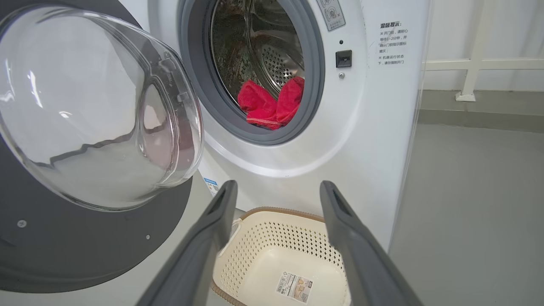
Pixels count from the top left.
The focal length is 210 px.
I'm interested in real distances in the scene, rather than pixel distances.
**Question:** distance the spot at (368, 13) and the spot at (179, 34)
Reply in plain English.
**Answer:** A string stretched from the spot at (368, 13) to the spot at (179, 34) would measure 0.391 m.

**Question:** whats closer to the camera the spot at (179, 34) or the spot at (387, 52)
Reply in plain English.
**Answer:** Between the spot at (179, 34) and the spot at (387, 52), the one more in the foreground is the spot at (387, 52).

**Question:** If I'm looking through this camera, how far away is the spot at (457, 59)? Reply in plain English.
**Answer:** The picture puts the spot at (457, 59) at a depth of 0.955 m.

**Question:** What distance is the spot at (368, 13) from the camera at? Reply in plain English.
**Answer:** By my estimate, the spot at (368, 13) is 0.244 m from the camera.

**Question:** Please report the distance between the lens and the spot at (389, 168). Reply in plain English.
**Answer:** The range from the camera to the spot at (389, 168) is 0.348 m.

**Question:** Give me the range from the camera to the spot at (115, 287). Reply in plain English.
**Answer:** Seen from the camera, the spot at (115, 287) lies at a depth of 0.631 m.

